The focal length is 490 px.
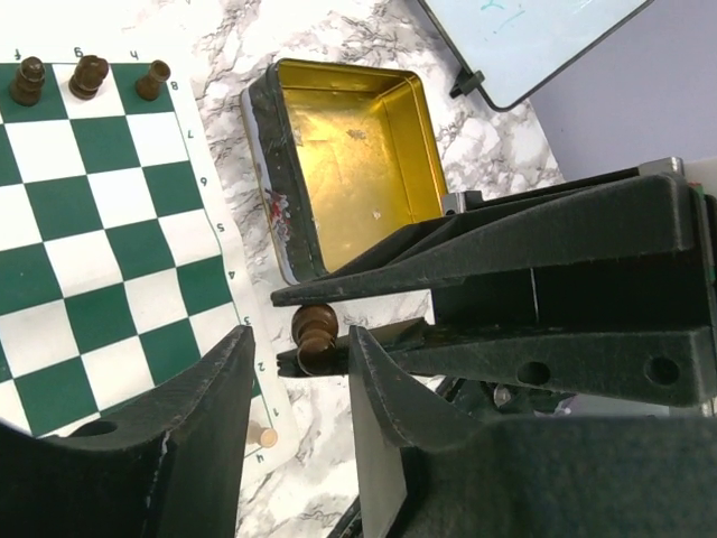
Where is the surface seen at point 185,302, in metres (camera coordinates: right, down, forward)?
(-0.123, 0.023, 0.335)

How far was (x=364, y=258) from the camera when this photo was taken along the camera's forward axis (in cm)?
18.9

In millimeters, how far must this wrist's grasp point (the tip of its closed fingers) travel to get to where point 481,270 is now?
59

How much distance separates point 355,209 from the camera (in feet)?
1.497

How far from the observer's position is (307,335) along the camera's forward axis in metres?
0.154

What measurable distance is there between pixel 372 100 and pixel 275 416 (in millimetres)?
317

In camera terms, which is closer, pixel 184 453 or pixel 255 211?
pixel 184 453

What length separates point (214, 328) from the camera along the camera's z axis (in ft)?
1.137

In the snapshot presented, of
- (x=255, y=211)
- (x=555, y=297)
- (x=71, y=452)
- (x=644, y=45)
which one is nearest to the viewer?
(x=71, y=452)

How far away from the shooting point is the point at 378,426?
7.6cm

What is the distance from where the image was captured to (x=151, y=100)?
0.339 metres

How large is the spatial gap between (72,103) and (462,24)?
0.426 meters

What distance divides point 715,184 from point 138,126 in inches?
12.79

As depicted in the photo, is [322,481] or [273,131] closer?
[273,131]

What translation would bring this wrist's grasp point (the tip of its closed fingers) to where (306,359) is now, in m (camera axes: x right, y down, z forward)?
(0.001, 0.008, 0.006)

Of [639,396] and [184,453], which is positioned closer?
[184,453]

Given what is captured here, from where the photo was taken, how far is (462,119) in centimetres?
59.9

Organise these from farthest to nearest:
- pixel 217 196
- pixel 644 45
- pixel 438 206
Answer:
pixel 644 45
pixel 438 206
pixel 217 196

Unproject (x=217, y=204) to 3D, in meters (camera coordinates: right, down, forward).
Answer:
(-0.107, -0.049, 0.362)

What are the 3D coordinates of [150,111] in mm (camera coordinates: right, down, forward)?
(-149, -113, 337)

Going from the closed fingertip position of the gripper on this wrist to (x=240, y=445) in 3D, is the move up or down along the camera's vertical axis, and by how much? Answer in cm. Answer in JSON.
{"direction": "down", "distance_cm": 2.0}

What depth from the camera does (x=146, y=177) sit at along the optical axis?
32.9cm

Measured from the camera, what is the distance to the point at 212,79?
1.236 feet

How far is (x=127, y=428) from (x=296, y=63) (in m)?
0.350

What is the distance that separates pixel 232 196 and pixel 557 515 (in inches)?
14.49

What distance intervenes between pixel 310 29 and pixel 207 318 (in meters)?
0.290

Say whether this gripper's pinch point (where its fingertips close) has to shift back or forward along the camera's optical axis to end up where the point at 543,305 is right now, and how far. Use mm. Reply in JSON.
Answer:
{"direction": "forward", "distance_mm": 22}
